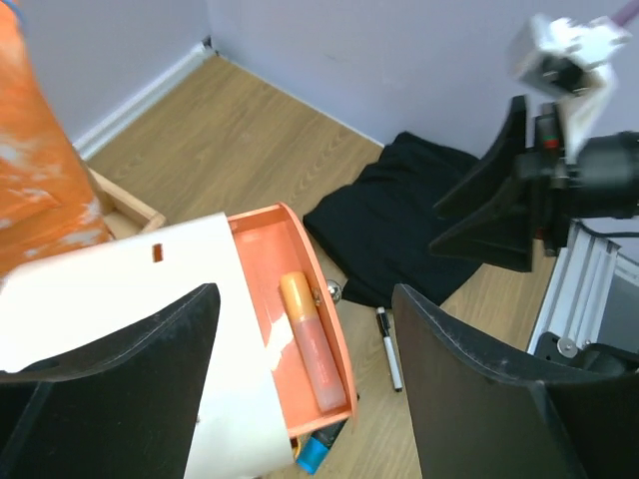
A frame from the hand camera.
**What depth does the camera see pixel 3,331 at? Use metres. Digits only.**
0.246

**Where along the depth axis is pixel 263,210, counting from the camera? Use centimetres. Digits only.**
35.9

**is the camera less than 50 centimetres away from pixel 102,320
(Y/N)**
Y

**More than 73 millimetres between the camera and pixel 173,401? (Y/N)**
Y

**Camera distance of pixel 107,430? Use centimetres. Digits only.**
7.3

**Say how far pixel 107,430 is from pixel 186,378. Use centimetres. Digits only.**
4.1

